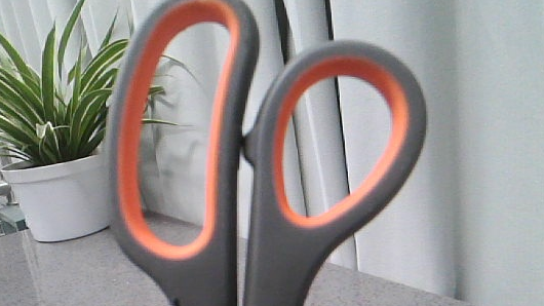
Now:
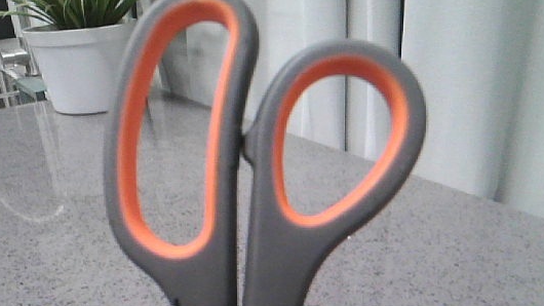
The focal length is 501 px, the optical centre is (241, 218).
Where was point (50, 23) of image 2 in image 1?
[28, 160]
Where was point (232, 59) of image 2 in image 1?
moved
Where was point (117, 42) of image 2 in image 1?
[91, 171]
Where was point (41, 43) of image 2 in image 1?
[20, 180]
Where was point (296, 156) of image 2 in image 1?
hidden
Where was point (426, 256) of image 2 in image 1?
out of view
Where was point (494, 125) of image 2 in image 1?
[439, 228]
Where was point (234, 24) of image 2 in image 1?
moved
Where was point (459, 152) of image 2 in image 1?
[413, 254]
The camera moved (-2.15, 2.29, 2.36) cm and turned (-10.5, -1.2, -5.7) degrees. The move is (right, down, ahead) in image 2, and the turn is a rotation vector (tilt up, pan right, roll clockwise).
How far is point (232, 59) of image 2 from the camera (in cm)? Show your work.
Same point in image 1: it moved, so can't triangulate
Depth by eye ~ 11.8 cm
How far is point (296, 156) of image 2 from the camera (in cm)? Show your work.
Same point in image 1: hidden, so can't triangulate
Depth by eye ~ 57.7 cm
